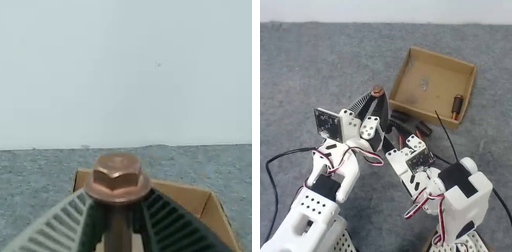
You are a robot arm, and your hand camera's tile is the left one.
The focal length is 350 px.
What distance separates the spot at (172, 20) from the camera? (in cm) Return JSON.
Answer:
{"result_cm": 58.1}
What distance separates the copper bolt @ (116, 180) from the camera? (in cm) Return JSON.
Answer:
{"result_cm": 11.2}
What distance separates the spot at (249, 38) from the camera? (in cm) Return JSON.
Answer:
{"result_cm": 65.9}
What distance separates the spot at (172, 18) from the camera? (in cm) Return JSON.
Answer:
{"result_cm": 57.7}
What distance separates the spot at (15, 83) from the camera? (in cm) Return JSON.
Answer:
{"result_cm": 55.3}
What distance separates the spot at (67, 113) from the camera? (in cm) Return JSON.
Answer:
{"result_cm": 61.0}
